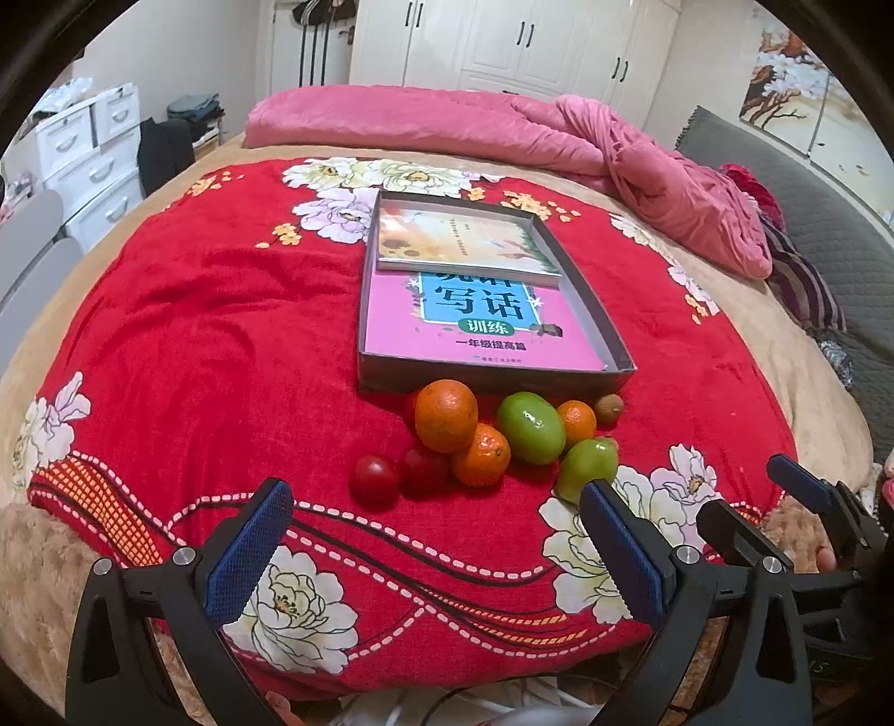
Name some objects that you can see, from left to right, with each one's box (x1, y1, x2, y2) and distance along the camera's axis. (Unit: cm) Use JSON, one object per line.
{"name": "pink blanket", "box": [245, 85, 772, 279], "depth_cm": 68.7}
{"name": "black shallow box", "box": [358, 191, 636, 400], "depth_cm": 22.7}
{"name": "yellow book", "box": [378, 206, 562, 287], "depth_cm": 38.5}
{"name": "orange fruit", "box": [415, 379, 478, 453], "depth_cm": 18.7}
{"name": "orange fruit", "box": [450, 423, 511, 487], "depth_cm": 20.2}
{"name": "green mango", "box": [495, 392, 565, 465], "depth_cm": 21.6}
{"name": "green mango", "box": [554, 437, 619, 506], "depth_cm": 20.4}
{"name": "orange fruit", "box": [557, 400, 597, 450], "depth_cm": 23.4}
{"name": "brown kiwi", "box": [594, 394, 624, 428], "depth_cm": 25.3}

